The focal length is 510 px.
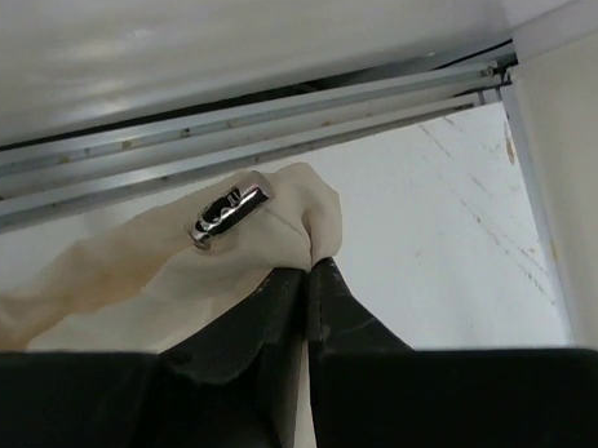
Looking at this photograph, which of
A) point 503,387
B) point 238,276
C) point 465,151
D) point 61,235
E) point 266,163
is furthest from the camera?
point 465,151

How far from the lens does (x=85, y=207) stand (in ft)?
1.259

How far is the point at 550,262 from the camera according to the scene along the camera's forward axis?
1.893 feet

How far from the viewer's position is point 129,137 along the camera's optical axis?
0.424 metres

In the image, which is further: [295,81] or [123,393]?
[295,81]

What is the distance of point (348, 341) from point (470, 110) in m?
0.505

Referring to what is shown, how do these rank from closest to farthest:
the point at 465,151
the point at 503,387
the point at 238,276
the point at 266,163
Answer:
the point at 503,387
the point at 238,276
the point at 266,163
the point at 465,151

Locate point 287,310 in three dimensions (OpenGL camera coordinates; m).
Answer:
(-0.002, -0.017, -0.103)

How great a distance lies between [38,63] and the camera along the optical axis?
26.1cm

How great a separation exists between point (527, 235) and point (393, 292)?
19.5 cm

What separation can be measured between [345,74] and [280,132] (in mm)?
110

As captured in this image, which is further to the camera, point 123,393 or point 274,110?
point 274,110

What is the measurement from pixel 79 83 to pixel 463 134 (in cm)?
37.6

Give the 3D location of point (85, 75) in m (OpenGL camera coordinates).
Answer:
(-0.124, 0.087, -0.300)

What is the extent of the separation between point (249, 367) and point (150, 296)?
0.346 ft

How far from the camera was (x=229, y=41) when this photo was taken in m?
0.314

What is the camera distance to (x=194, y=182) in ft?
1.368

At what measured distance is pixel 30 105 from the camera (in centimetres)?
32.8

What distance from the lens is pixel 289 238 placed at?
0.467ft

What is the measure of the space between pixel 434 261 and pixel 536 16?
0.287m

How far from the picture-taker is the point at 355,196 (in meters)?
0.471

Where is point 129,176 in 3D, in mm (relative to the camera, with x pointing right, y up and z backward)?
(-131, 37, -400)
